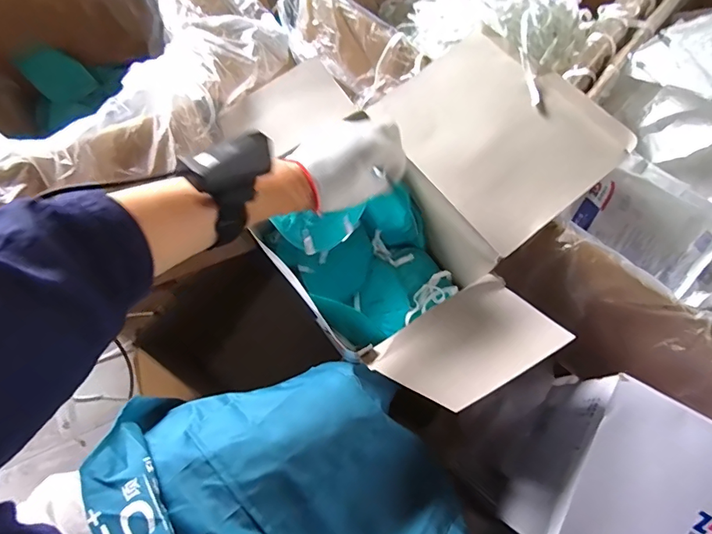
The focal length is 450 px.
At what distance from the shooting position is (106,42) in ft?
3.222

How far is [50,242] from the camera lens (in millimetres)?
277

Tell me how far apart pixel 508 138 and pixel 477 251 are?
141mm

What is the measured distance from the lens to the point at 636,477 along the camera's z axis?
451mm

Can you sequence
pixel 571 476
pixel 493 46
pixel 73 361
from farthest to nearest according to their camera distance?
pixel 493 46, pixel 571 476, pixel 73 361

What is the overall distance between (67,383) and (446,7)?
2.224 ft

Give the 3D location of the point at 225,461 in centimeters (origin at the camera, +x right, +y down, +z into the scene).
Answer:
(-12.9, 19.4, 45.2)

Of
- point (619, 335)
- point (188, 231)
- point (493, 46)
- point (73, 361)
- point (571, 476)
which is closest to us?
point (73, 361)

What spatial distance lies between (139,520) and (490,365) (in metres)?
0.355

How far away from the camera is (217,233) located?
0.383 metres

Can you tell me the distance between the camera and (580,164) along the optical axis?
20.56 inches

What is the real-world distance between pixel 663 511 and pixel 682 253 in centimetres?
28.8

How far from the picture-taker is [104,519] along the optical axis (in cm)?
41.0

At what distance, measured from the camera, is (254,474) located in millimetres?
453

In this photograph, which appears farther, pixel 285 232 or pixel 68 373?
pixel 285 232

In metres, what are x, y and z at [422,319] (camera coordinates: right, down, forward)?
(0.075, 0.059, 0.512)

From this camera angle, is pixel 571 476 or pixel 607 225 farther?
pixel 607 225

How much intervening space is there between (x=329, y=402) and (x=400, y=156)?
276mm

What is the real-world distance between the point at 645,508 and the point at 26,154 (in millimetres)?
772

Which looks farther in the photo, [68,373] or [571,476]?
[571,476]

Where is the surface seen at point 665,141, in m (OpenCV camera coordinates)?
(0.397, -0.161, 0.582)

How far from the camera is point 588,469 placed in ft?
1.477

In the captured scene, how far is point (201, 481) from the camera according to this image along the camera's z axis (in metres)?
0.445
